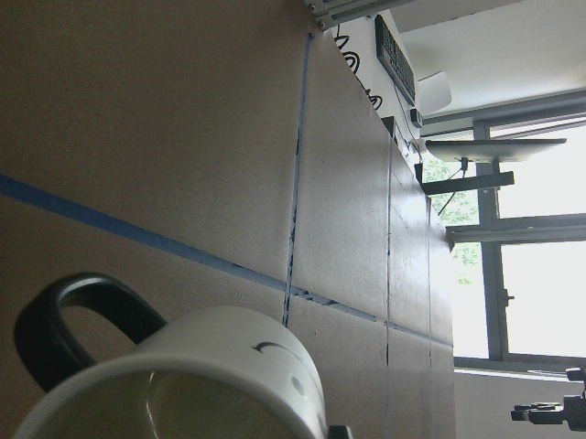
- Compute the depth of pixel (435,344) in camera coordinates. I need it in inches.
- 47.6 inches
- What depth does the camera see pixel (280,79) at? I need it in inches.
- 19.3 inches
- Estimate how far from the lens pixel (146,84) is. I need it in inches.
- 12.1 inches
- Measure the straight-line distance from pixel (435,344) to pixel (57,187). I need it in inches.
- 45.9 inches
- Between pixel (57,187) and pixel (21,342), which is at greater depth?
- pixel (57,187)
